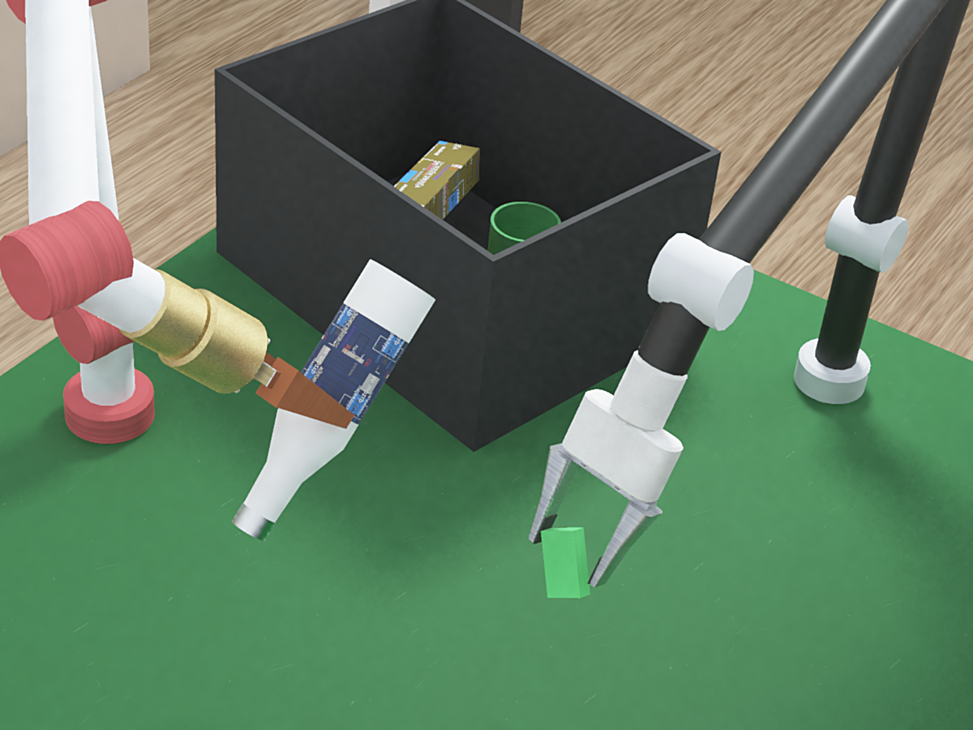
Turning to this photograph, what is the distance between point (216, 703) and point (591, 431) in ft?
1.220

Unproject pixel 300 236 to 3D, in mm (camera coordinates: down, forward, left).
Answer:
(-126, 1832, 182)

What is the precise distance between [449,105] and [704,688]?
2.576 feet

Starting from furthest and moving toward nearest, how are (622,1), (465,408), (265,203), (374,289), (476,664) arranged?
(622,1) → (265,203) → (465,408) → (476,664) → (374,289)

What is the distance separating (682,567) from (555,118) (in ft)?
1.730

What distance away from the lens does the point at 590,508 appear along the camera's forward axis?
1.706 m

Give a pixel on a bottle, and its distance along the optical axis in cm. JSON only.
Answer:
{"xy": [345, 378], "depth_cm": 143.7}

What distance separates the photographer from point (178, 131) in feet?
11.100

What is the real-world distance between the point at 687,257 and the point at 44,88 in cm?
48.7

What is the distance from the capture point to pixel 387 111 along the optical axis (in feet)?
6.664

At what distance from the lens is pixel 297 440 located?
1440 millimetres

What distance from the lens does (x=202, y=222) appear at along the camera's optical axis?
3168mm

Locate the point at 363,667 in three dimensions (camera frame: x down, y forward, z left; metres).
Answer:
(0.248, 1.534, 0.101)

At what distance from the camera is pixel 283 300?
74.94 inches

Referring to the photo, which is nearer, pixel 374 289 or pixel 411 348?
pixel 374 289

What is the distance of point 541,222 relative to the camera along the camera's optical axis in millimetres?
1950

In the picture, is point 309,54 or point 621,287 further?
point 309,54

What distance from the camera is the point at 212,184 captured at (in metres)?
3.260
